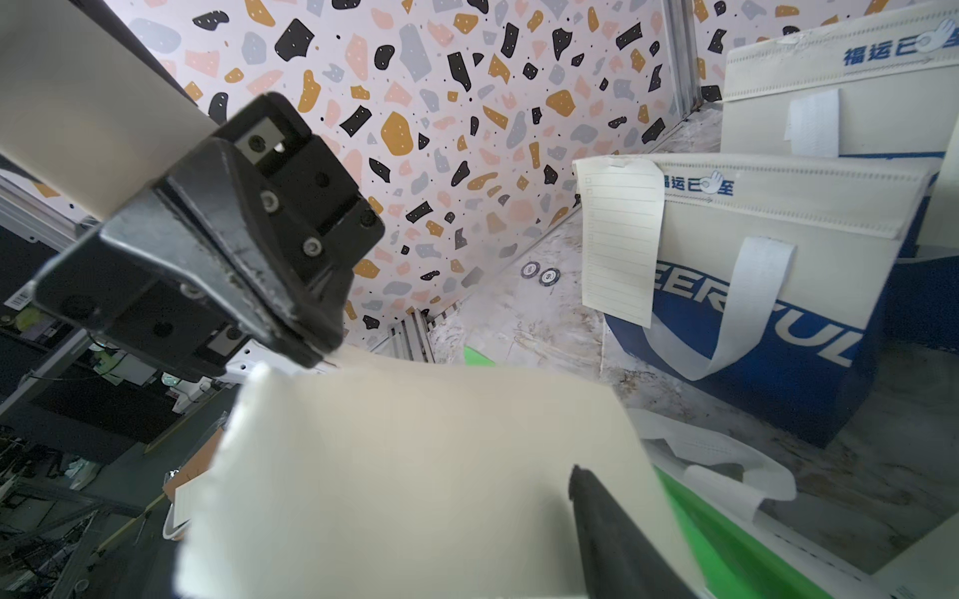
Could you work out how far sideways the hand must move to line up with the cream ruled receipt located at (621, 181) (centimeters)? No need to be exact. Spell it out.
twelve centimetres right

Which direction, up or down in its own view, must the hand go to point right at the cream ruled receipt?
up

